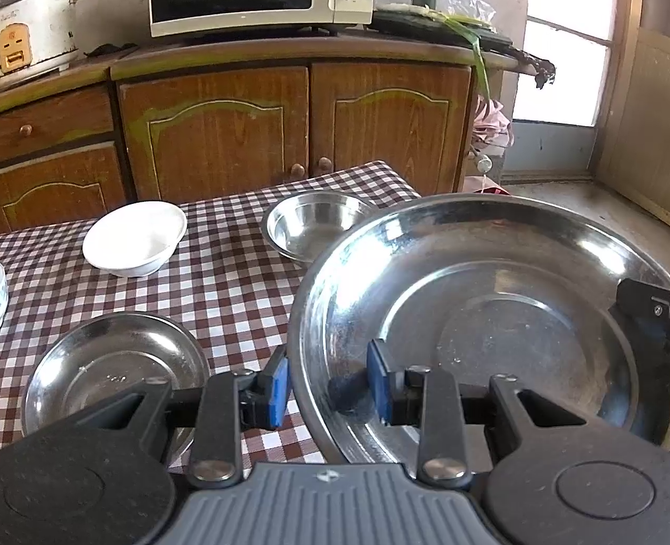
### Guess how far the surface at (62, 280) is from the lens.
Approx. 47.1 cm.

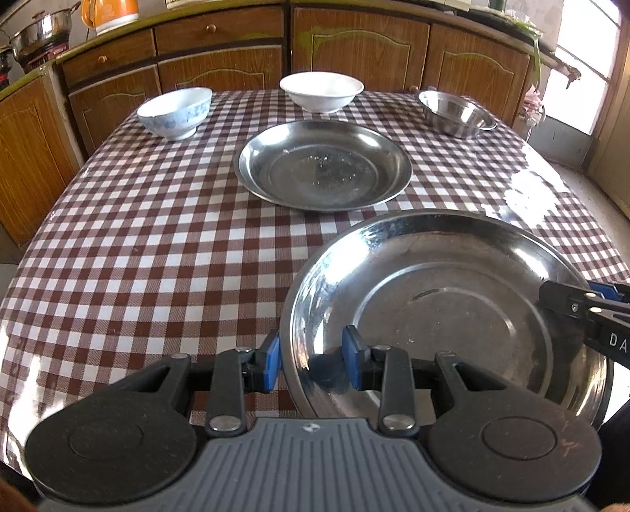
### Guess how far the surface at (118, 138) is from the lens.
Approx. 42.5 cm.

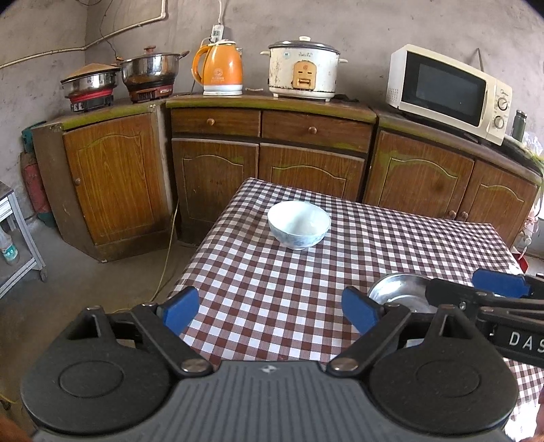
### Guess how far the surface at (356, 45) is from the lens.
Approx. 91.0 cm.

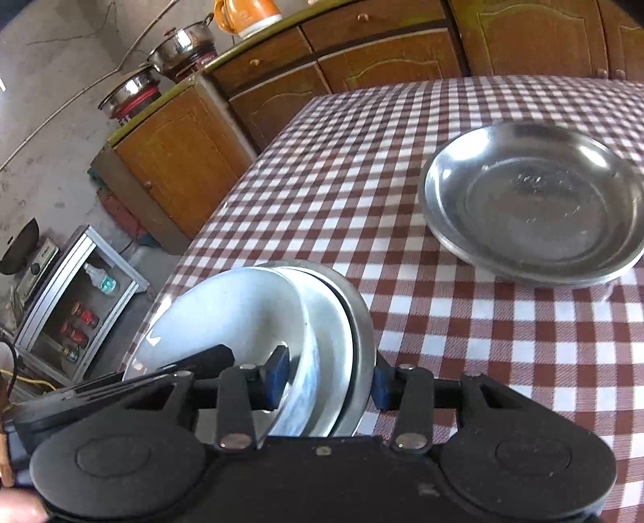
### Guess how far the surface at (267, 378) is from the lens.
Approx. 9.6 cm.

